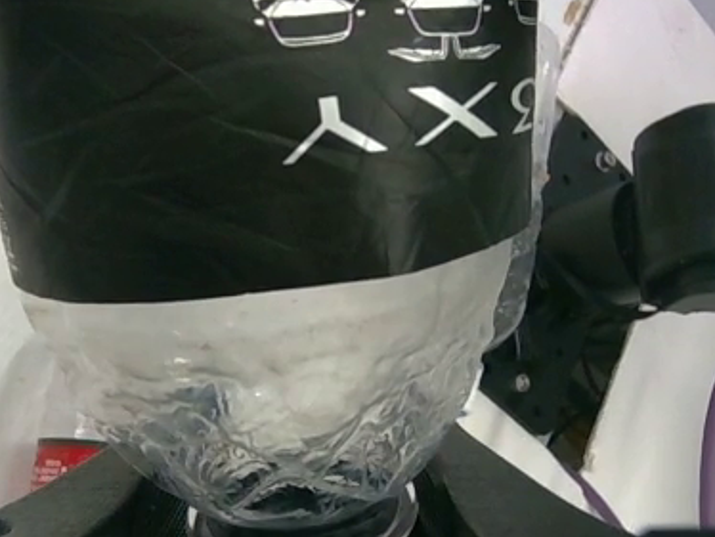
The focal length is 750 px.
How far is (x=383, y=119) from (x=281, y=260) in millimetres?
16

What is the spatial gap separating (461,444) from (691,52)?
0.57 m

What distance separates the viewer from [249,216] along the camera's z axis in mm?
70

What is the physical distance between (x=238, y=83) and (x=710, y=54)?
0.63m

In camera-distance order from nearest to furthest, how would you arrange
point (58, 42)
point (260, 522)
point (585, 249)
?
point (58, 42), point (260, 522), point (585, 249)

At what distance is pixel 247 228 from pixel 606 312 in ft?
1.19

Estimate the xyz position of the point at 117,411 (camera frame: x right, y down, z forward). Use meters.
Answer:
(-0.026, 0.016, 0.080)

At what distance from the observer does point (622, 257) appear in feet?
1.21

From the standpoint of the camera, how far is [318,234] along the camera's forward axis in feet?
0.23

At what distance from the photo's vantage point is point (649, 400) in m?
0.47

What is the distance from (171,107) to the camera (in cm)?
6.6

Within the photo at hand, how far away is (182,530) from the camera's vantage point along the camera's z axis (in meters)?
0.10

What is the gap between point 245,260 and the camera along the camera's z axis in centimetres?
7.1

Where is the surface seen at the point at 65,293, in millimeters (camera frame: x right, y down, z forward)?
(-30, 3, 75)

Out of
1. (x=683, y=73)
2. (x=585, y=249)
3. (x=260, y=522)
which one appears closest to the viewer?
(x=260, y=522)

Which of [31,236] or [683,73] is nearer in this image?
[31,236]

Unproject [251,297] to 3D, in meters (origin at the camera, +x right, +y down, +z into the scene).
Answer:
(-0.010, 0.003, 0.072)

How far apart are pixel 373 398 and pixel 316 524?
0.02m

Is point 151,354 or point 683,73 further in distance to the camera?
point 683,73

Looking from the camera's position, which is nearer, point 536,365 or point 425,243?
point 425,243

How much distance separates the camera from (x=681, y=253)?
0.32 meters

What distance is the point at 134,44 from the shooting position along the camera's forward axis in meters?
0.07

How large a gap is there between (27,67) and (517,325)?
0.36 meters
